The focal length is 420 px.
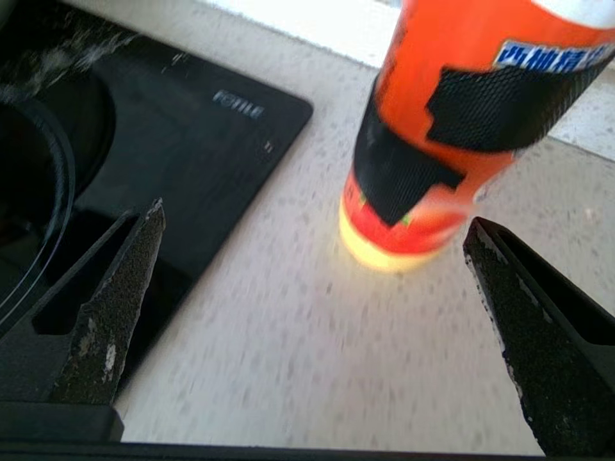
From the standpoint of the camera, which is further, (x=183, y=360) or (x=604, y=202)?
(x=604, y=202)

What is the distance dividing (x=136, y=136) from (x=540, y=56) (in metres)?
0.191

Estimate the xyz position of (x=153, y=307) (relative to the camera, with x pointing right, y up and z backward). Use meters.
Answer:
(-0.067, -0.034, -0.177)

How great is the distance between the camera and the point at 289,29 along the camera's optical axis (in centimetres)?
28.2

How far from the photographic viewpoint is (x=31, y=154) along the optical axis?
20.8 cm

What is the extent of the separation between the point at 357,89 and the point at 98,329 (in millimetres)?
215

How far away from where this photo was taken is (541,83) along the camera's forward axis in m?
0.105

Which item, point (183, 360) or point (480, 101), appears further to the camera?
point (183, 360)

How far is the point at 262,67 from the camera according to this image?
0.258 metres

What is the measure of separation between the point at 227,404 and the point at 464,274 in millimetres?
121

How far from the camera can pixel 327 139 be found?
0.761ft

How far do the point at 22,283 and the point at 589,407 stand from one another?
0.656 feet

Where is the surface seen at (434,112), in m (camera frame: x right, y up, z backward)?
(0.035, 0.033, -0.120)

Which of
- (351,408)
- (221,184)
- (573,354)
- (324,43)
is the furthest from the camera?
(324,43)

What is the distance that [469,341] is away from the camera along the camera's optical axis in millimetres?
183

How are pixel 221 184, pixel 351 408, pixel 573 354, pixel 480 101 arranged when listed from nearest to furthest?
pixel 573 354 < pixel 480 101 < pixel 351 408 < pixel 221 184

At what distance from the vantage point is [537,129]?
0.121m

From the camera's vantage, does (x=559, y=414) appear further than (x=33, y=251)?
No

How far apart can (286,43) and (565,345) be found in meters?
0.245

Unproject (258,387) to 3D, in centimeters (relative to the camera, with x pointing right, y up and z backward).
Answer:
(-2.0, -6.3, -16.4)

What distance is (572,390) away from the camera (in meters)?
0.077

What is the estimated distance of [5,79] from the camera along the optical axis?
0.231 meters

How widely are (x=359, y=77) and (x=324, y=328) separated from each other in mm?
158
